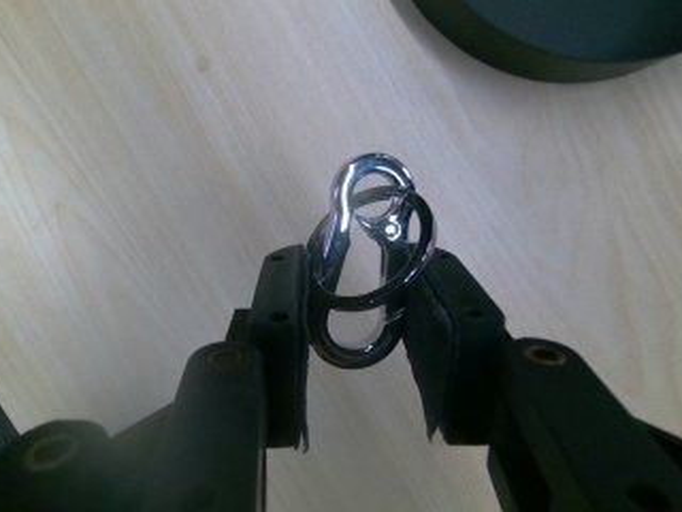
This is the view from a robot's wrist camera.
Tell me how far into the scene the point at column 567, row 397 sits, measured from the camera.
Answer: Roughly 6.4 cm from the viewpoint.
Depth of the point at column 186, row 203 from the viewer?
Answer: That's 18.4 cm.
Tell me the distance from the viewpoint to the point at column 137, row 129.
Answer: Its depth is about 18.0 cm.
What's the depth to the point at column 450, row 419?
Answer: Maybe 8.1 cm.
